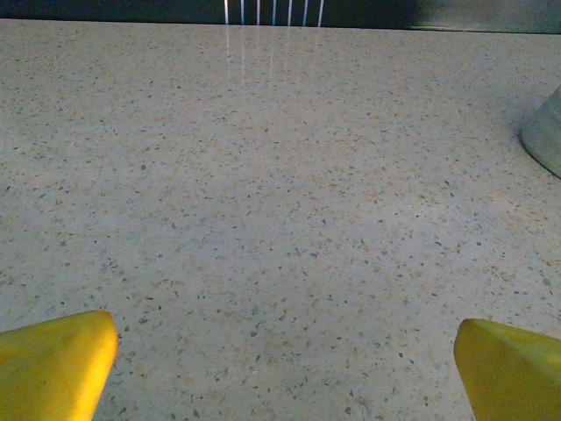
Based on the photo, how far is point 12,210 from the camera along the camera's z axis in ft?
0.66

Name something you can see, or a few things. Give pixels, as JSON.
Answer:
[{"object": "back wall", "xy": [263, 9]}]

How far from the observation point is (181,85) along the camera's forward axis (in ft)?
1.00

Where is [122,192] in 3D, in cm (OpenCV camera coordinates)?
(-10.0, -1.1, 21.6)

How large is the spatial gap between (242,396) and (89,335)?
3.33 inches

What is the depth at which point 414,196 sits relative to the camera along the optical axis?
230 millimetres

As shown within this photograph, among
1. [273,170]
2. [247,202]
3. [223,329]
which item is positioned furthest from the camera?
[273,170]

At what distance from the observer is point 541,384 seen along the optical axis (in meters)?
0.06

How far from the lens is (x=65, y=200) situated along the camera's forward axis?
0.21 metres

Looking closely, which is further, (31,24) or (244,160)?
(31,24)

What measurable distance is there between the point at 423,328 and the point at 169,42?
358 millimetres

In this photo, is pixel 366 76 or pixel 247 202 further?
pixel 366 76

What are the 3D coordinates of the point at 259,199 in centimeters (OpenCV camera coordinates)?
(-1.3, -0.7, 22.0)

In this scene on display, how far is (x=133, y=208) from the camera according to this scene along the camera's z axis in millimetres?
208

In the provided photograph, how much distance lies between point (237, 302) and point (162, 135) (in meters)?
0.15

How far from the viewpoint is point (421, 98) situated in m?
0.32

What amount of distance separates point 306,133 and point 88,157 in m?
0.16

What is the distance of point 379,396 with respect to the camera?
0.15 meters
